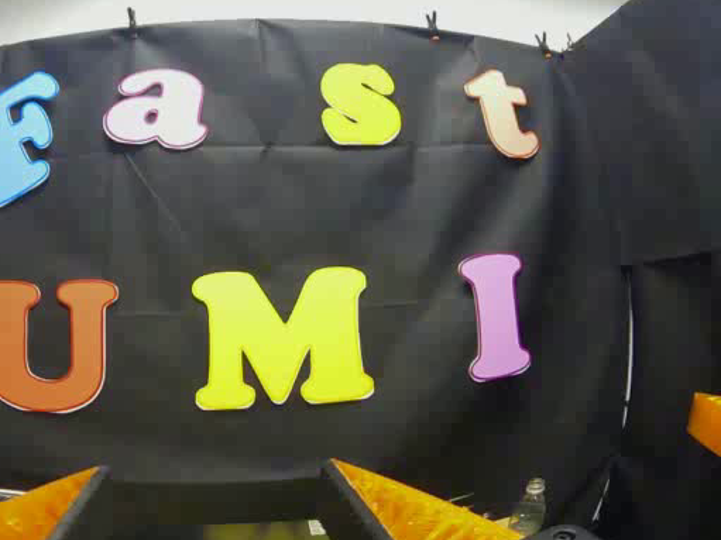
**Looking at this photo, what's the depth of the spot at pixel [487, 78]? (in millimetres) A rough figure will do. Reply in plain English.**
Estimated at 987 mm.

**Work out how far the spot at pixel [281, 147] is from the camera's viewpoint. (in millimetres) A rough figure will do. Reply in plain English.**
About 846 mm from the camera.

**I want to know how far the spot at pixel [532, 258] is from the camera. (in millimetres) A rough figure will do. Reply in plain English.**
Its depth is about 922 mm.

